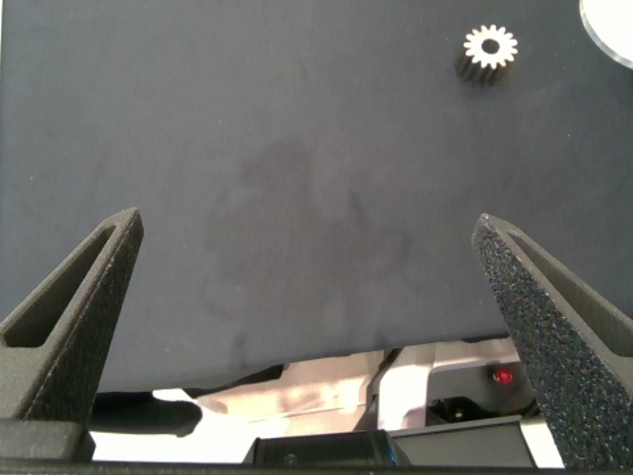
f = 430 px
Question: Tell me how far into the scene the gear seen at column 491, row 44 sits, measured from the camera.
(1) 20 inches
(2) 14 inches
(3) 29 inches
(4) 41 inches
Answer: (2) 14 inches

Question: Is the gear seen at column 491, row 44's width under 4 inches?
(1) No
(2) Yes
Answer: (2) Yes

